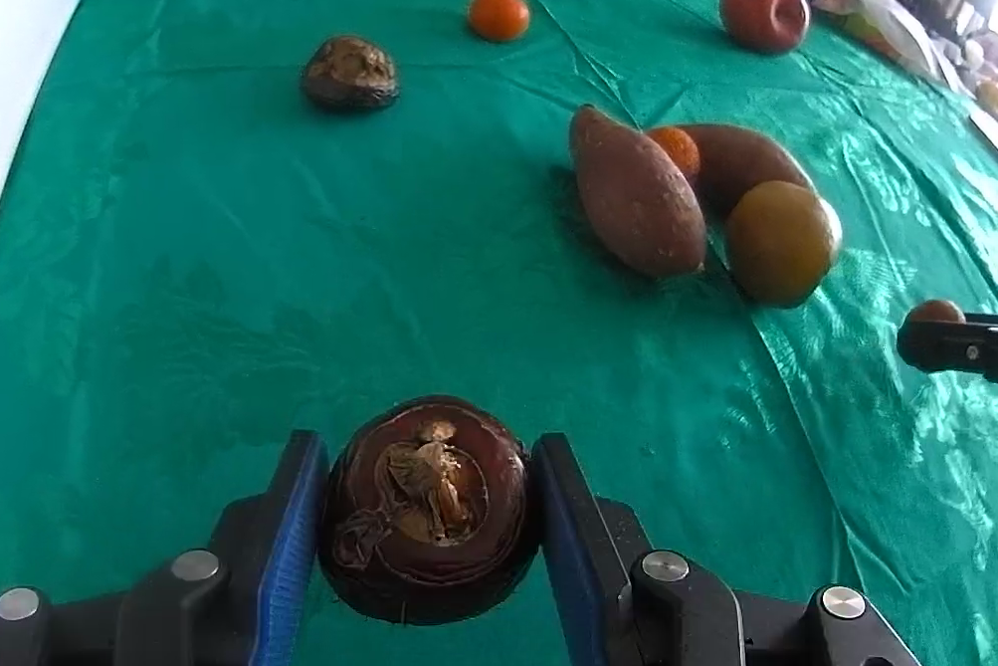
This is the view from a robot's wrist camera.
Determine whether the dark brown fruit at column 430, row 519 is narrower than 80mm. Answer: yep
